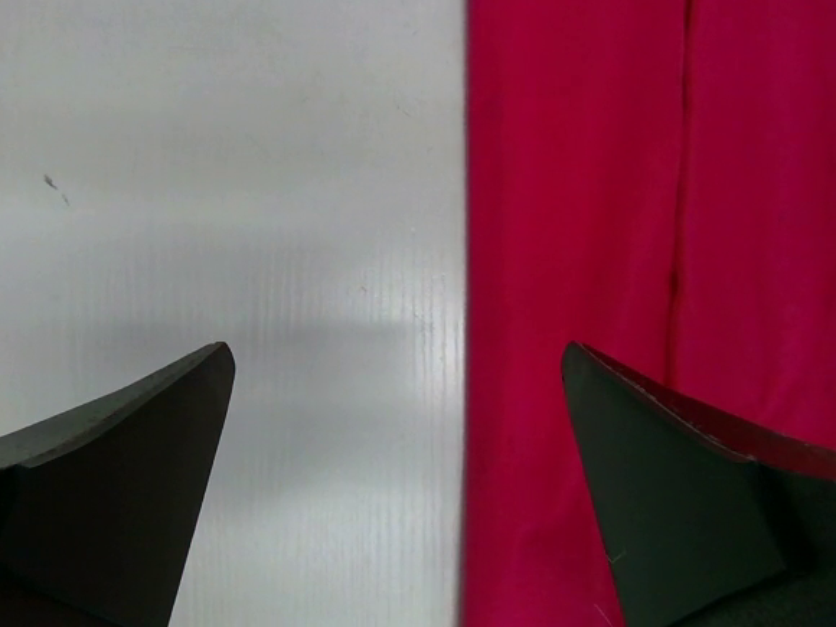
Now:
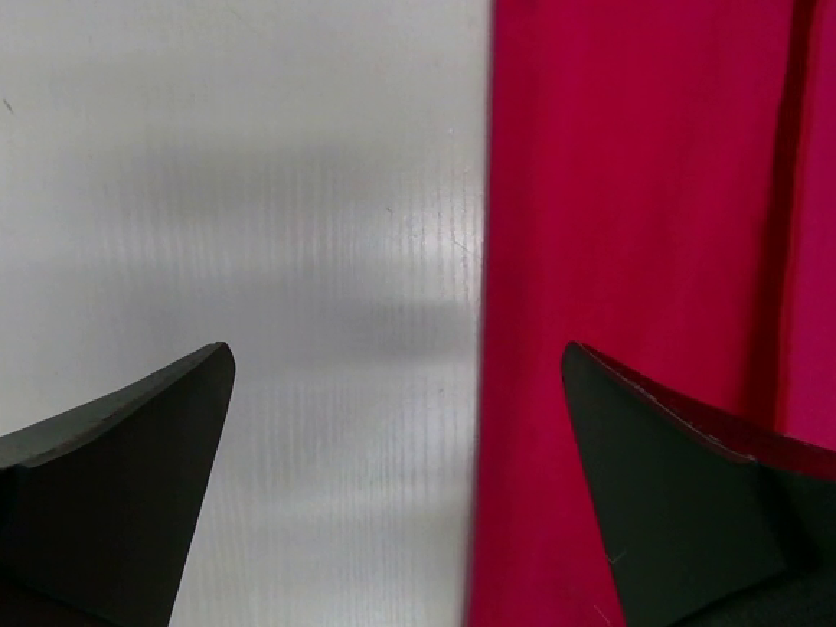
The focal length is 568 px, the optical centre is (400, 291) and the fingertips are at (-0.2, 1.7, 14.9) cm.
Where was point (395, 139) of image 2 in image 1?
[370, 235]
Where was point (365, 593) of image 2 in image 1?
[354, 615]
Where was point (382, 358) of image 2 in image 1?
[357, 408]
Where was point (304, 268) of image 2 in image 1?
[294, 334]
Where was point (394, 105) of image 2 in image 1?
[369, 209]
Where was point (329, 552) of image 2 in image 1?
[313, 580]
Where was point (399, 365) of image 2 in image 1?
[371, 414]
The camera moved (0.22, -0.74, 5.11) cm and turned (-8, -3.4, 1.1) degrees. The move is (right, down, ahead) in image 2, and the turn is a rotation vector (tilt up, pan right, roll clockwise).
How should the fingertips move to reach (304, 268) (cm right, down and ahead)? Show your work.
Match in image 1: (294, 334)
Lens distortion: small
With the camera's turn undone = (294, 334) rotated by (8, 3.4, -1.1) degrees = (329, 256)
Disparity in x = 329 - 304 = 25 px
Pixels from centre = 329 - 400 = -71 px
Depth = (focal length * move right - pixels from centre * move ahead) / disparity = (568 * 0.22 - (-71) * 5.11) / 25 = (124.96 - (-362.81)) / 25 = 487.77 / 25 = 19.5 cm
Right of the camera = (x - centre x) * depth / focal length = (304 - 400) * 19.5 / 568 = -3.3 cm
Down from the camera = (y - centre y) * depth / focal length = (268 - 291) * 19.5 / 568 = -0.8 cm
Offset = (right, down, depth) - fingertips = (-3.3, -0.8, 19.5) - (-0.2, 1.7, 14.9) = (-3.1, -2.5, 4.6) cm
Would closing now pinch that exact spot? no
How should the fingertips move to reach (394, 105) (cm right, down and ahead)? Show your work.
Match in image 1: (369, 209)
Lens distortion: small
With the camera's turn undone = (369, 209) rotated by (8, 3.4, -1.1) degrees = (400, 126)
Disparity in y = 126 - 105 = 21 px
Pixels from centre = 126 - 291 = -165 px
Depth = (focal length * move down - pixels from centre * move ahead) / disparity = (568 * (-0.74) - (-165) * 5.11) / 21 = (-420.32 - (-843.15)) / 21 = 422.83 / 21 = 20.1 cm
Right of the camera = (x - centre x) * depth / focal length = (394 - 400) * 20.1 / 568 = -0.2 cm
Down from the camera = (y - centre y) * depth / focal length = (105 - 291) * 20.1 / 568 = -6.6 cm
Offset = (right, down, depth) - fingertips = (-0.2, -6.6, 20.1) - (-0.2, 1.7, 14.9) = (0.0, -8.3, 5.2) cm
Would closing now pinch that exact spot? no
